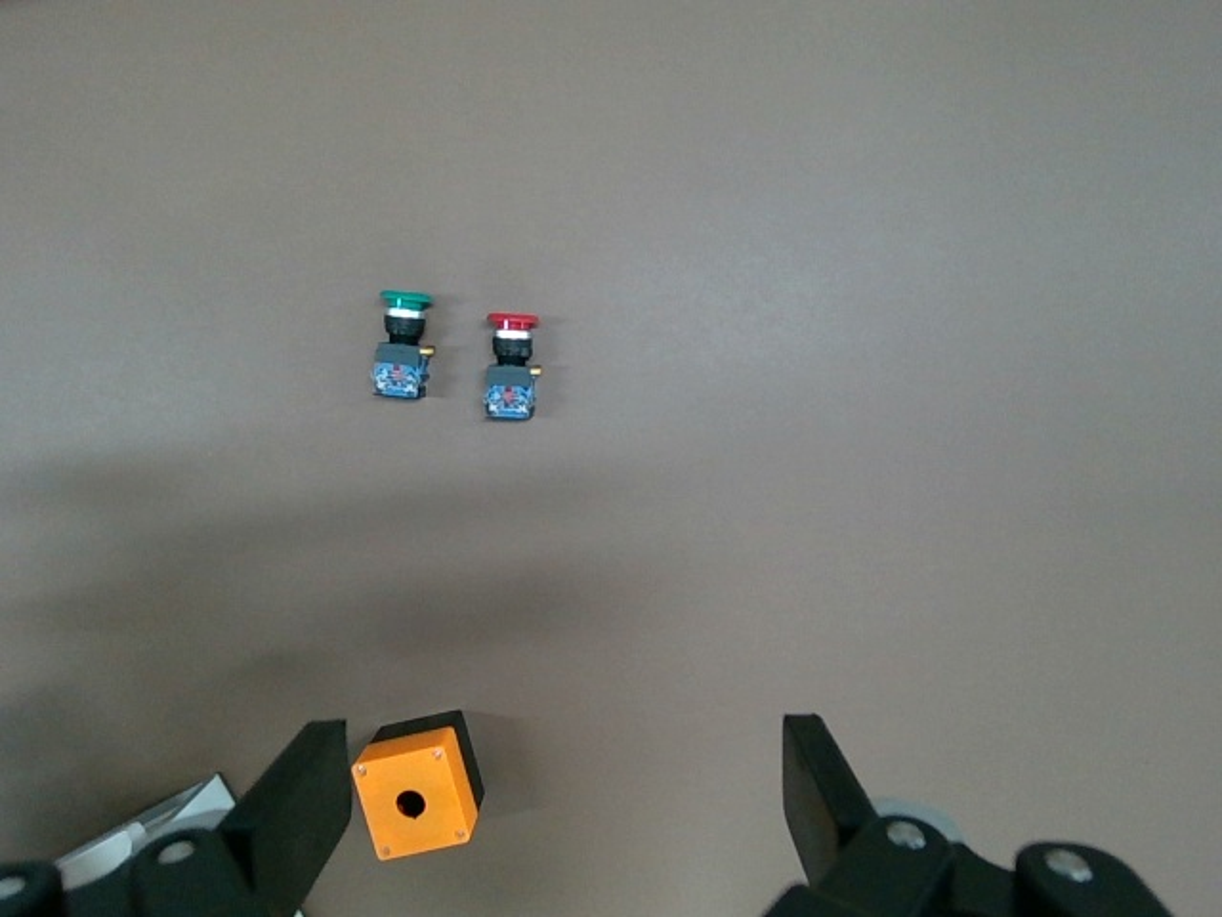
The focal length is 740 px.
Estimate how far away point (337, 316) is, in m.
0.570
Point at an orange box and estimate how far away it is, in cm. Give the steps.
Location: (417, 782)
Edges: (402, 723), (435, 849)
Apparent span = √((435 − 402)² + (849 − 723)²) = 130 px
True span ≈ 9.7 cm
Depth = focal length × true span / apparent span = 740 × 9.7 / 130 = 55.2 cm
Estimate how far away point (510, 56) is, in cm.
54.5
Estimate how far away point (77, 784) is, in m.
0.615
